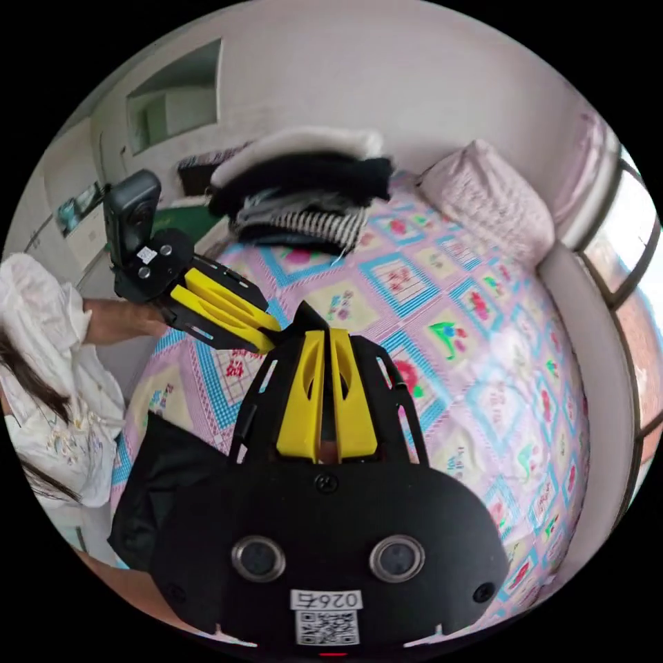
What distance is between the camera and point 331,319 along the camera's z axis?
1.380ft

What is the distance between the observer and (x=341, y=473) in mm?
48

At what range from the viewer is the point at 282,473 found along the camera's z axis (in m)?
0.05

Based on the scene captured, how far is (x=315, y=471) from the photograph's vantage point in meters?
0.05
